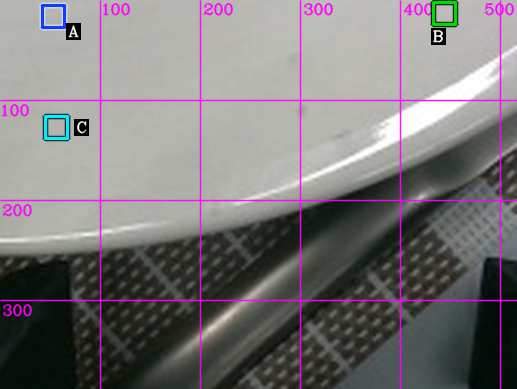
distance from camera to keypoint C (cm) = 7.6
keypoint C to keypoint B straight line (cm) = 4.5
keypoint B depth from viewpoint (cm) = 7.6
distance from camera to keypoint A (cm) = 8.2
